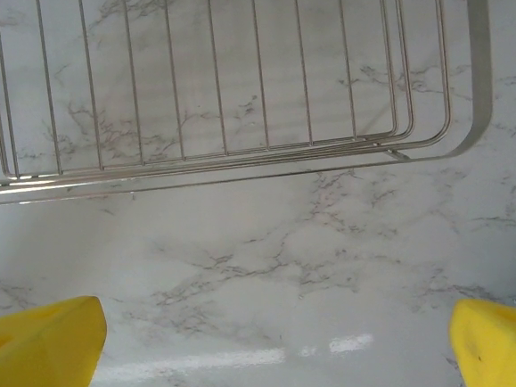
required lateral move for the dish rack at (254, 157): left
fingertip plane to the dish rack at (254, 157): 7.0 in
